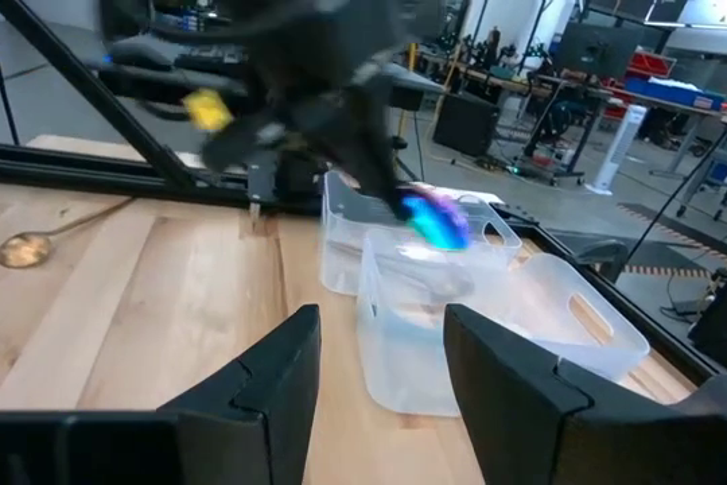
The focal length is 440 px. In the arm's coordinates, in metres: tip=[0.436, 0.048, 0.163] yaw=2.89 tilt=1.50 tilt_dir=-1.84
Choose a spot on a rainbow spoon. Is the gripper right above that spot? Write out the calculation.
Rainbow spoon: at (438, 221)
Going straight down, the gripper lands: below the picture
Offset right in the picture ≈ 0.052 m
Offset up in the picture ≈ 0.160 m
Picture right, in the arm's axes = (cos(yaw), sin(yaw)) = (cos(2.89), sin(2.89)) = (-0.969, 0.249)
Picture up, in the arm's axes = (-sin(yaw), cos(yaw)) = (-0.249, -0.969)
Move = offset right × picture right + offset up × picture up = 0.052 × (-0.969, 0.249) + 0.160 × (-0.249, -0.969) = (-0.090, -0.142) m
Goal = tip + move = (0.436, 0.048) + (-0.090, -0.142) = (0.346, -0.094) m
Length of the move = √((-0.090)² + (-0.142)²) = 0.168 m
Lined up (within 0.02 m)? 0.168 ≥ 0.02, so no
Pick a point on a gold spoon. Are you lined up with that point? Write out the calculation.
Gold spoon: at (24, 249)
Going straight down, the gripper lands: below the picture
Offset right in the picture ≈ -0.267 m
Offset up in the picture ≈ 0.250 m
Picture right, in the arm's axes = (cos(yaw), sin(yaw)) = (cos(2.89), sin(2.89)) = (-0.969, 0.249)
Picture up, in the arm's axes = (-sin(yaw), cos(yaw)) = (-0.249, -0.969)
Move = offset right × picture right + offset up × picture up = -0.267 × (-0.969, 0.249) + 0.250 × (-0.249, -0.969) = (0.196, -0.309) m
Goal = tip + move = (0.436, 0.048) + (0.196, -0.309) = (0.632, -0.261) m
Length of the move = √(0.196² + (-0.309)²) = 0.366 m
Lined up (within 0.02 m)? 0.366 ≥ 0.02, so no
